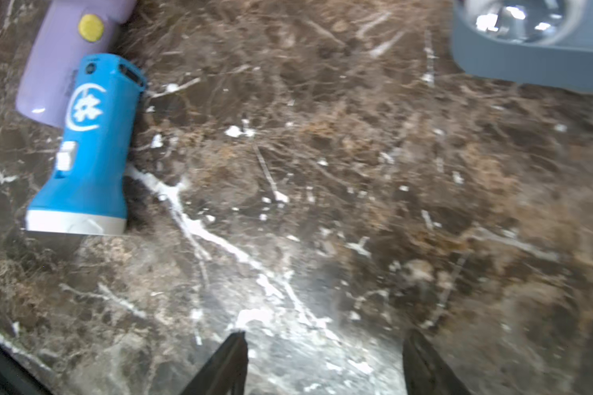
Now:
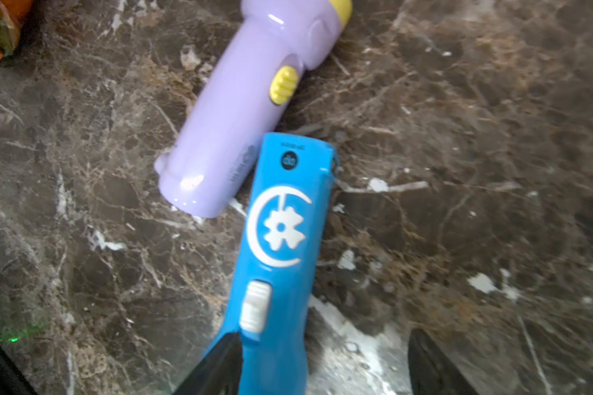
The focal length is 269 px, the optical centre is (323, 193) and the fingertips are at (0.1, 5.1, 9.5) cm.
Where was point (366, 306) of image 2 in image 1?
[170, 168]
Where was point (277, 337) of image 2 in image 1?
[84, 173]
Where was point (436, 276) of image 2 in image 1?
[208, 135]
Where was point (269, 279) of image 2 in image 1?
[77, 139]
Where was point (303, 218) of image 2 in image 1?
[100, 100]
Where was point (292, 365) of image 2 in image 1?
[99, 194]
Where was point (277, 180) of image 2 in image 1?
[83, 82]
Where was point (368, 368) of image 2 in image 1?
[173, 208]
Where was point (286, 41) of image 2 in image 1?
out of view
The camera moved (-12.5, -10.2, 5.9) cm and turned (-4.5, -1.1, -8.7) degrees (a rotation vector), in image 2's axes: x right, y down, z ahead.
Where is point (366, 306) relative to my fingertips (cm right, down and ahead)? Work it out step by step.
In image 1: (170, 168)
Lens distortion: small
With the camera's turn undone = (170, 168) rotated by (4.5, 1.1, 8.7) degrees = (182, 124)
Shift in x = 182 - 366 = -184 px
Pixels from centre = 182 - 323 = -141 px
Depth = (focal length * move right - pixels from centre * move ahead) / shift = (269 * (-12.5) - (-141) * 5.9) / (-184) = (-3362.5 - (-831.9)) / (-184) = -2530.6 / (-184) = 13.8 cm
Right of the camera ~ 2.2 cm
Down from the camera ~ 5.4 cm
From the fingertips = (right, down, depth) - fingertips = (2.2, 5.4, 13.8) - (0.1, 5.1, 9.5) = (2.1, 0.3, 4.3) cm
Between the fingers? no
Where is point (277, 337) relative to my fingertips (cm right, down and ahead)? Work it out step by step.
In image 1: (84, 173)
Lens distortion: small
With the camera's turn undone = (84, 173) rotated by (4.5, 1.1, 8.7) degrees = (97, 117)
Shift in y = 117 - 337 = -220 px
Pixels from centre = 117 - 193 = -76 px
Depth = (focal length * move down - pixels from centre * move ahead) / shift = (269 * (-10.2) - (-76) * 5.9) / (-220) = (-2743.8 - (-448.4)) / (-220) = -2295.4 / (-220) = 10.4 cm
Right of the camera ~ -1.8 cm
Down from the camera ~ 5.2 cm
From the fingertips = (right, down, depth) - fingertips = (-1.8, 5.2, 10.4) - (0.1, 5.1, 9.5) = (-1.9, 0.1, 0.9) cm
Between the fingers? maybe
